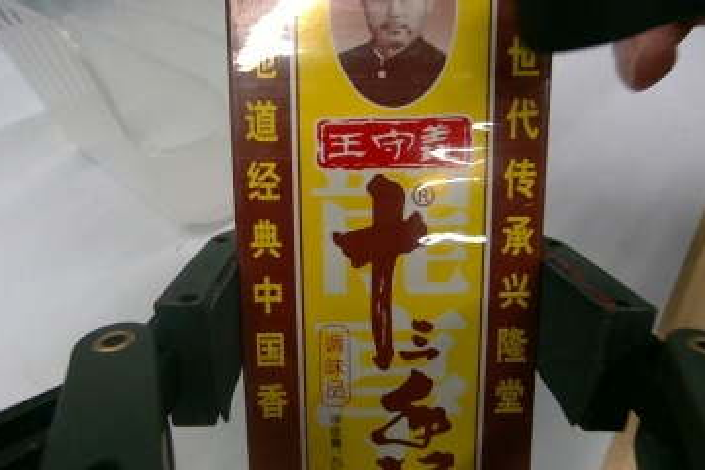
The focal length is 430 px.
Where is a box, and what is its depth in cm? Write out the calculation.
Pixel: (390, 124)
Endpoints: (237, 235), (541, 235)
Size in pixels = 541 - 237 = 304 px
Real size ≈ 5.9 cm
Distance = focal length × real size / size in pixels = 430 × 5.9 / 304 = 8.3 cm
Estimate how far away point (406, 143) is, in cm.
8.0
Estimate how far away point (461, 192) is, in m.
0.081
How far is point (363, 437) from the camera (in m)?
0.088
